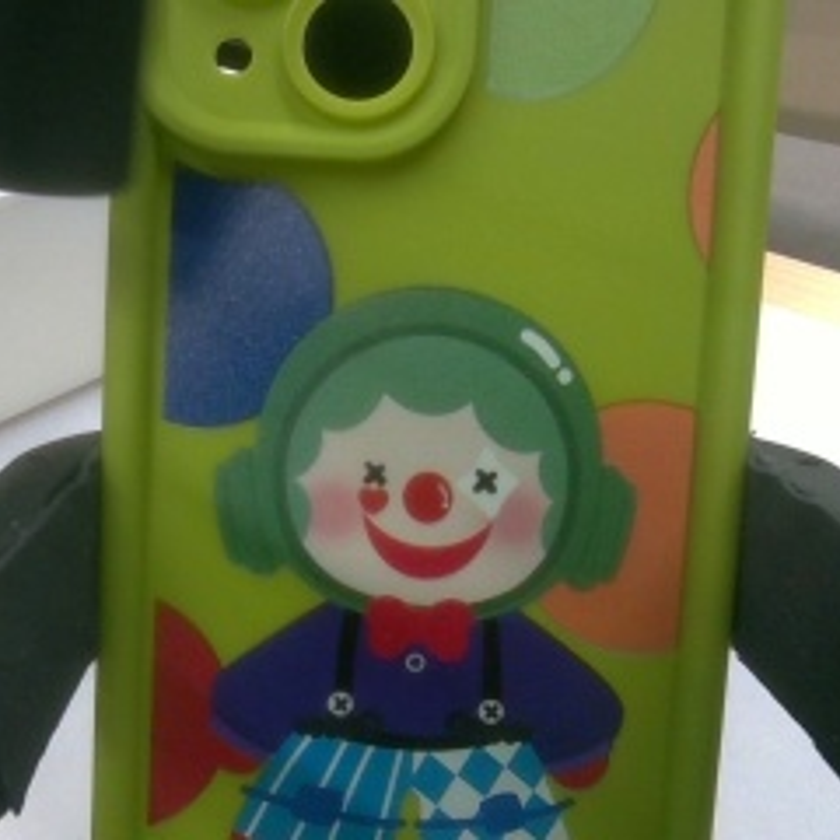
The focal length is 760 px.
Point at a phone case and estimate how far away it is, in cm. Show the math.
Position in the image: (439, 218)
Edges: (105, 411), (746, 428)
Size in the image = √((746 − 105)² + (428 − 411)²) = 641 px
Actual size ≈ 6.8 cm
Distance from the camera = focal length × actual size ÷ size in the image = 760 × 6.8 ÷ 641 = 8.1 cm
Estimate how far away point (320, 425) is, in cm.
8.0
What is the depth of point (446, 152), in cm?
7.8
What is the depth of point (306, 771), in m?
0.083
